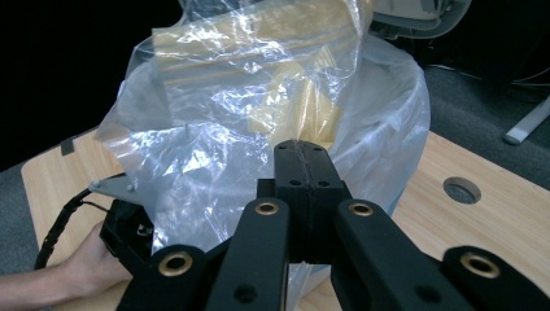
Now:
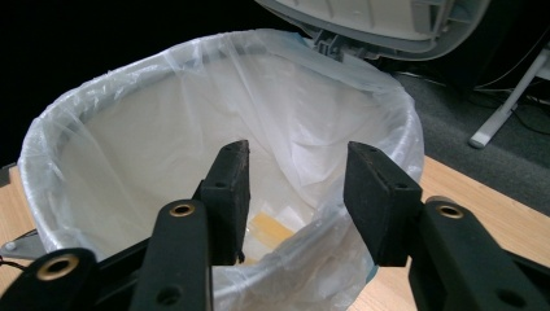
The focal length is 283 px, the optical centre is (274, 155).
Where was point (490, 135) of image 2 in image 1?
[529, 131]
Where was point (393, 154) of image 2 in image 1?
[399, 110]
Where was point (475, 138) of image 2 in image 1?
[511, 133]
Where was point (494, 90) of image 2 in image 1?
[537, 84]
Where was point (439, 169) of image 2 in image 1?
[460, 153]
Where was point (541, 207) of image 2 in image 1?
out of view
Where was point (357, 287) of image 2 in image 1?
hidden
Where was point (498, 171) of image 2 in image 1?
[535, 169]
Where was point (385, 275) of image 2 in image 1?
hidden
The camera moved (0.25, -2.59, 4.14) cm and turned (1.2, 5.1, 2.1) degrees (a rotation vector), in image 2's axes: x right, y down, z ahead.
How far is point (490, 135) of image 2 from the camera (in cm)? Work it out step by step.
In image 1: (529, 131)
Lens distortion: small
With the camera's turn undone = (529, 131) rotated by (-1.2, -5.1, -2.1) degrees = (485, 130)
Parallax in x = 485 - 490 = -5 px, too small to triangulate
Depth by eye ≈ 134.8 cm
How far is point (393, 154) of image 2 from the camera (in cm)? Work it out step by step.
In image 1: (399, 110)
Lens distortion: small
With the camera's turn undone = (399, 110) rotated by (-1.2, -5.1, -2.1) degrees = (368, 114)
Parallax in y = 114 - 154 = -40 px
Pixels from centre = 114 - 155 = -41 px
Depth = (focal length · move down - pixels from centre · move ahead) / parallax = (283 · (-2.59) - (-41) · 4.14) / (-40) = (-732.97 - (-169.74)) / (-40) = -563.23 / (-40) = 14.1 cm
